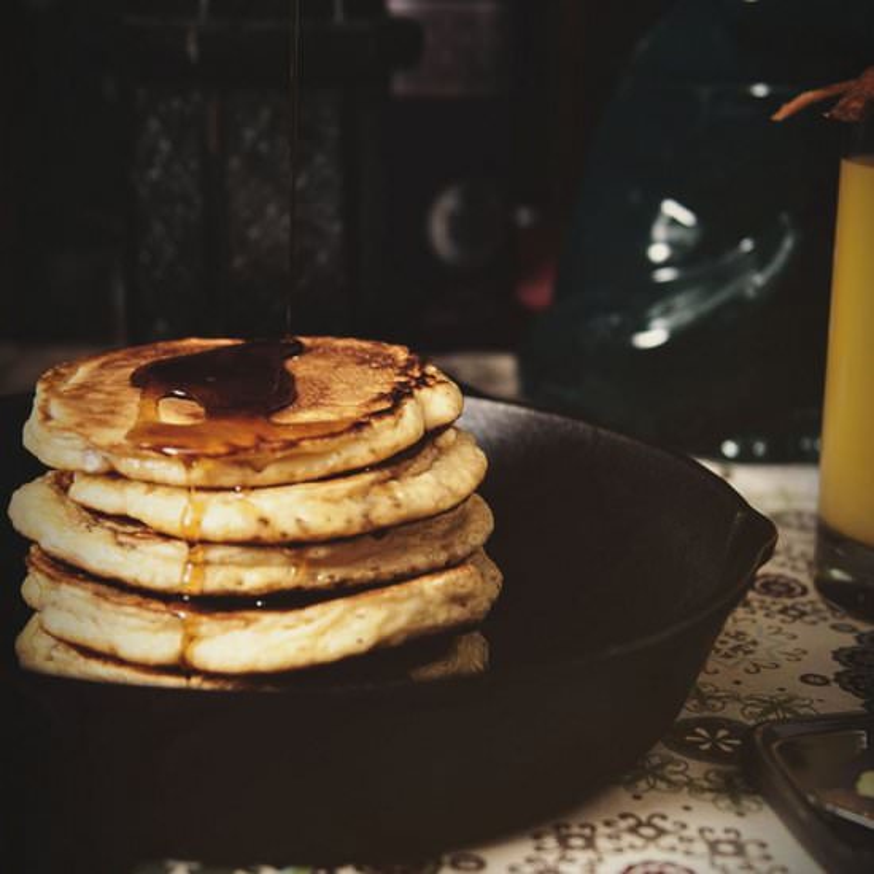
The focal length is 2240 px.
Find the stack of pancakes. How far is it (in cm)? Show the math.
Pixel: (248, 518)
Edges: (24, 533), (482, 499)
Span in the image = sqrt((482 - 24)^2 + (533 - 499)^2) = 459 px
Physical span ≈ 11.5 cm
Depth = focal length * physical span / span in the image = 2240 * 11.5 / 459 = 56.1 cm
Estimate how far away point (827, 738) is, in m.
0.559
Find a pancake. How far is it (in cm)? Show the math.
Pixel: (239, 563)
Edges: (15, 525), (482, 544)
Span in the image = sqrt((482 - 15)^2 + (544 - 525)^2) = 467 px
Physical span ≈ 11.7 cm
Depth = focal length * physical span / span in the image = 2240 * 11.7 / 467 = 56.1 cm
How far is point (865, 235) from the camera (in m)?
0.673
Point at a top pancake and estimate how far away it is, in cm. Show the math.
Pixel: (253, 452)
Edges: (24, 429), (460, 404)
Span in the image = sqrt((460 - 24)^2 + (429 - 404)^2) = 437 px
Physical span ≈ 11.2 cm
Depth = focal length * physical span / span in the image = 2240 * 11.2 / 437 = 57.4 cm
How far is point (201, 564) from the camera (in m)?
0.548
